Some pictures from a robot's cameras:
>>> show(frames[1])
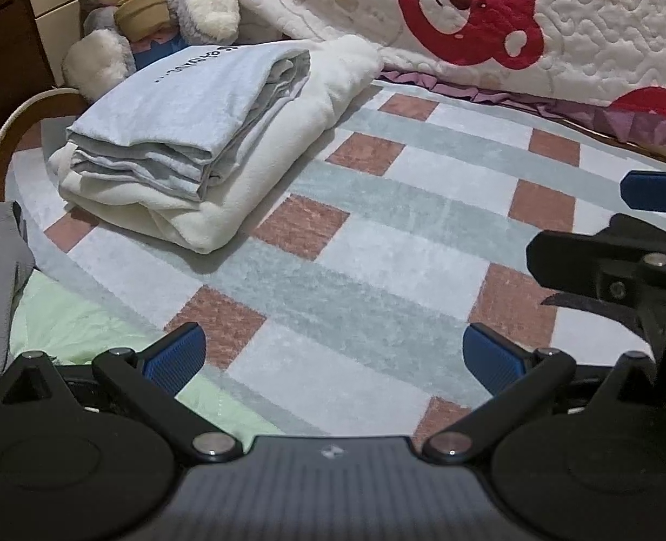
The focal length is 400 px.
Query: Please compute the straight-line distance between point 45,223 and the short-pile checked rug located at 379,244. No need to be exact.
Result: Around 0.41m, point to point.
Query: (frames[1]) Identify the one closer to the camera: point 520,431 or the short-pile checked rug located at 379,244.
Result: Looks like point 520,431.
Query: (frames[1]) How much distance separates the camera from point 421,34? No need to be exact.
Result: About 0.51m.
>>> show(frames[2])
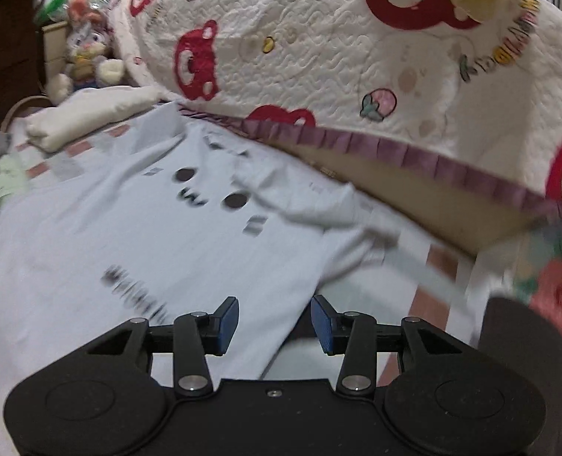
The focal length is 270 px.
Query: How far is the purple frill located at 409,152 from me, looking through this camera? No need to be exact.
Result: Its depth is about 0.48m.
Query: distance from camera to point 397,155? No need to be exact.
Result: Its depth is about 0.49m.
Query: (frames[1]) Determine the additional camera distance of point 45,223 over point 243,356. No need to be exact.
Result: About 0.12m further away.
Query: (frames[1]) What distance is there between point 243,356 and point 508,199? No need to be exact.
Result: My estimate is 0.29m.
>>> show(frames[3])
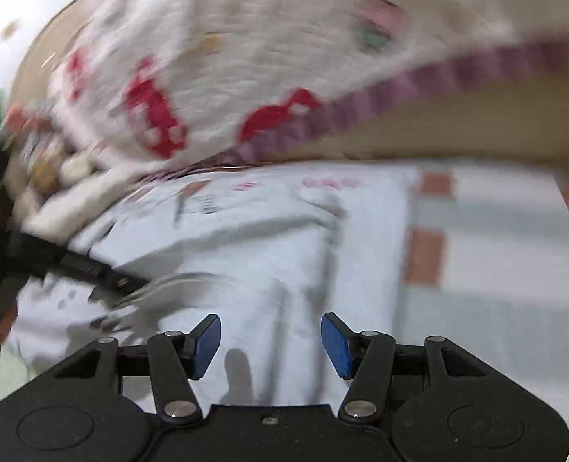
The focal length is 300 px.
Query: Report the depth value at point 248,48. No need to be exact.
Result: Close to 0.45m.
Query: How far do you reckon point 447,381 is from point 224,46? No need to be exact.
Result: Estimated: 0.57m.
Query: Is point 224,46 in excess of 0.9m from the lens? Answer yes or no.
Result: No
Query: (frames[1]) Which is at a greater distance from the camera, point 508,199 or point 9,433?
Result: Point 508,199 is more distant.
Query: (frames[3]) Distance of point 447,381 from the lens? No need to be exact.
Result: I'd say 0.06m.
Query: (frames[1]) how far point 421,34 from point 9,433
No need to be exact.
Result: Approximately 0.63m.
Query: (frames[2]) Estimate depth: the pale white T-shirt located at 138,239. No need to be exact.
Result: Looks like 0.33m.
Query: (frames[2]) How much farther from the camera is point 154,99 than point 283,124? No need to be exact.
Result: Point 154,99 sits 0.09m further back.
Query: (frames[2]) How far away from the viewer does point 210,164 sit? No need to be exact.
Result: Its depth is about 0.49m.
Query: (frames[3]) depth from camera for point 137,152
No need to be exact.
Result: Its depth is about 0.70m.
